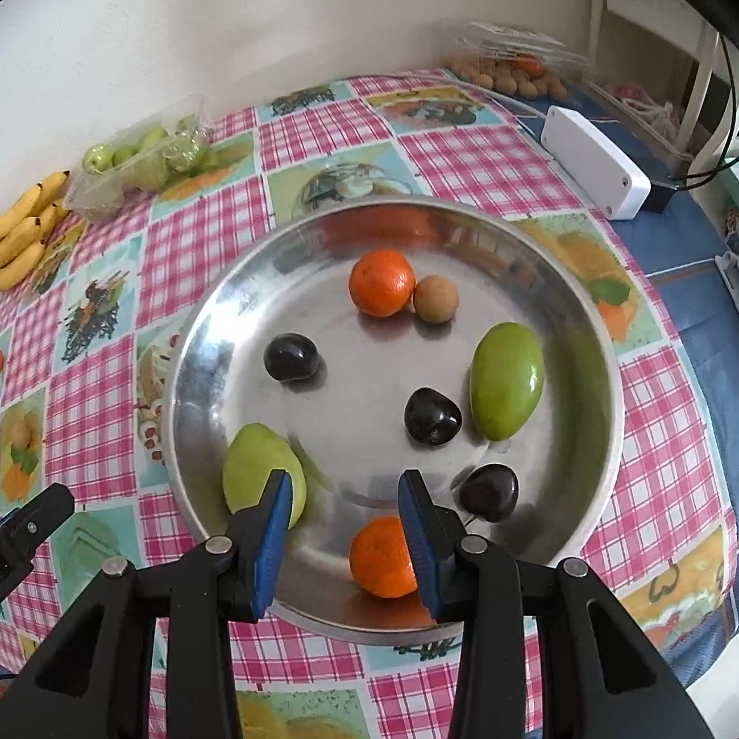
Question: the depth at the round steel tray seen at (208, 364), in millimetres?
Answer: It's about 189mm away.

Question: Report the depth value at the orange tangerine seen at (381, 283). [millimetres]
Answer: Roughly 172mm from the viewpoint.

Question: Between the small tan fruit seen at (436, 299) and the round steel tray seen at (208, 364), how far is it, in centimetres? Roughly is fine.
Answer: Approximately 13cm.

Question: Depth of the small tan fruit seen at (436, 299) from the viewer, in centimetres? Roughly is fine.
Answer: The small tan fruit seen at (436, 299) sits about 17cm away.

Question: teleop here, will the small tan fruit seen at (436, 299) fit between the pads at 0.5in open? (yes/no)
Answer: no

